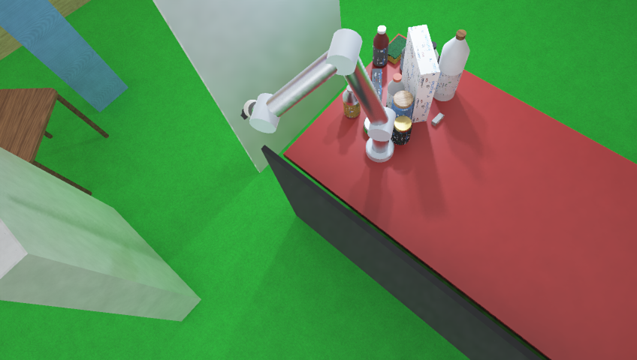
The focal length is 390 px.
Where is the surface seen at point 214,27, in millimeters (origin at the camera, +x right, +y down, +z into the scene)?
(-349, -513, 1296)

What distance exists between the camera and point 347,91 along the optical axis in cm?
137.9

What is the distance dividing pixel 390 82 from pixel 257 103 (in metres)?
0.530

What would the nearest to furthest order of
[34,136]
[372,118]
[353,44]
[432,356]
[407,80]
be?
[353,44]
[372,118]
[407,80]
[432,356]
[34,136]

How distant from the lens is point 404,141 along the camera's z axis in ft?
4.606

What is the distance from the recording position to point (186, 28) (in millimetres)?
1214

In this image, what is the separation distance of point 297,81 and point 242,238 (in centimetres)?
120.7

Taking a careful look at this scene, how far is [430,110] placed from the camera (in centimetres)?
147.7

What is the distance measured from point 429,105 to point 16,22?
6.347 ft

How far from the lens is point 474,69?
89.77 inches

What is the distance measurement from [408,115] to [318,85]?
1.570ft

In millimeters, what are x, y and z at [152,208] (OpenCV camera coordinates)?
(-928, 157, 2156)

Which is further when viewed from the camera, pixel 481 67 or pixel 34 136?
pixel 481 67

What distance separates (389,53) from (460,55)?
0.359m

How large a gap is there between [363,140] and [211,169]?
3.579ft

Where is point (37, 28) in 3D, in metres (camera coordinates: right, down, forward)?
(-1.384, -0.750, 1.906)

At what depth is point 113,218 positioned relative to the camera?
1.942 metres

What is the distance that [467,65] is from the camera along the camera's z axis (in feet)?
7.531

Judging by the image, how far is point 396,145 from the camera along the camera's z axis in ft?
4.712

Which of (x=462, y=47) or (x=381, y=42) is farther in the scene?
(x=381, y=42)

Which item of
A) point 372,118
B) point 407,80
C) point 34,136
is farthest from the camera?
point 34,136

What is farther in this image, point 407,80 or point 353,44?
point 407,80

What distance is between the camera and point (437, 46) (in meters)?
2.374
